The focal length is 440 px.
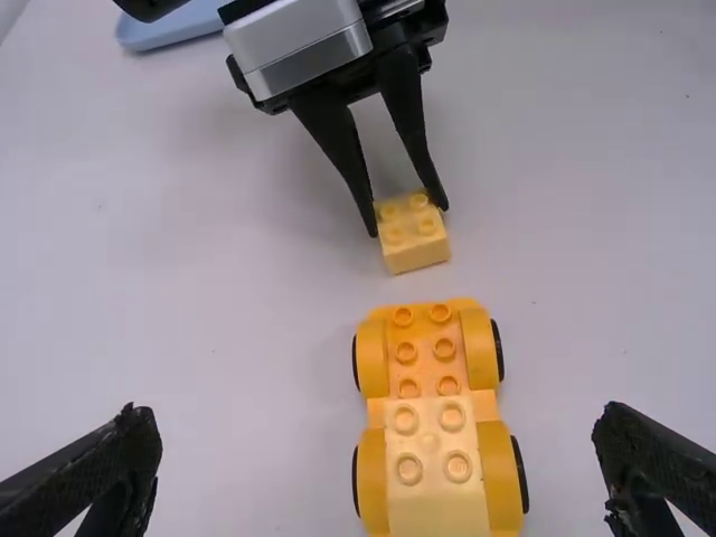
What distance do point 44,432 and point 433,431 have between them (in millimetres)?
205

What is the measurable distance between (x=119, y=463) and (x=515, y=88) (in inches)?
11.59

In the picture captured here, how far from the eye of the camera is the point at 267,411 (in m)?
0.20

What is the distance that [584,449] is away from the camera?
17.1 centimetres

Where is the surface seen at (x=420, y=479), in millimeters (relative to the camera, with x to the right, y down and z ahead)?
(17, 67, 141)

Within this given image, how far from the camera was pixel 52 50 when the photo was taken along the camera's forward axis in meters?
0.46

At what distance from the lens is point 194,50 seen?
394 mm

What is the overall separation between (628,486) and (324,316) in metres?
0.16

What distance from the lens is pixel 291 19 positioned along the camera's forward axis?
16.2 cm

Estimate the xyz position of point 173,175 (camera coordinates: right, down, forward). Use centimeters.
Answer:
(-13.8, -6.9, 30.9)

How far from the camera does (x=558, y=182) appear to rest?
9.43 inches

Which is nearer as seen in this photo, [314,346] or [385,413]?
[385,413]

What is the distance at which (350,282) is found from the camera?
233mm

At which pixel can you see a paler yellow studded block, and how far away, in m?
(434, 443), 0.145 m

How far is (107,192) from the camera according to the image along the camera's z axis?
0.31m

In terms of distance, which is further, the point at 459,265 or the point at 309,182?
the point at 309,182

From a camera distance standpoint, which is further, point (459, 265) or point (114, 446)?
point (459, 265)

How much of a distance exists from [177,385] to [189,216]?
11.4 centimetres
